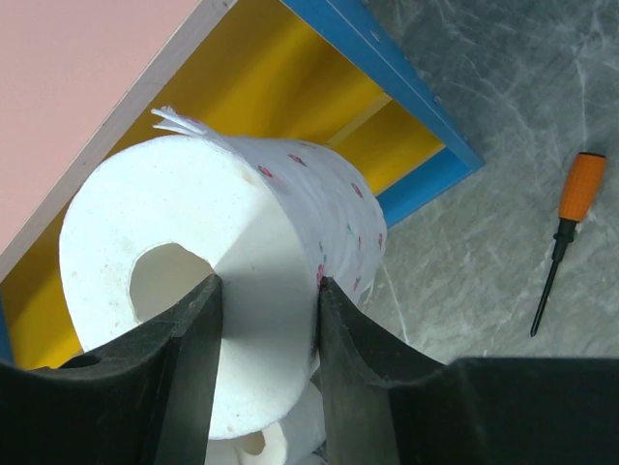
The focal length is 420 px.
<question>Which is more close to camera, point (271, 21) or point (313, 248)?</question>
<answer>point (313, 248)</answer>
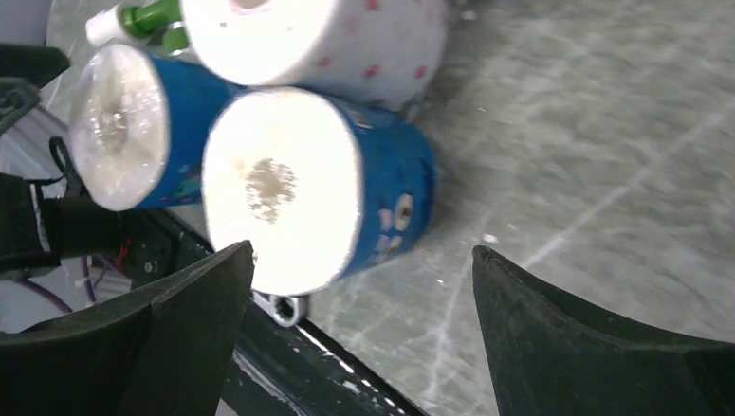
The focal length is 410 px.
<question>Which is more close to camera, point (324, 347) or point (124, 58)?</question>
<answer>point (124, 58)</answer>
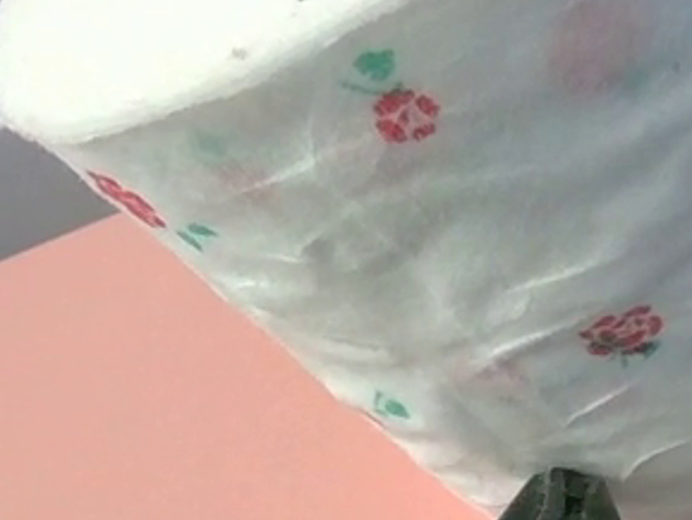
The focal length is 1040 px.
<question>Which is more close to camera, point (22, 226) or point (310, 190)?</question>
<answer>point (310, 190)</answer>
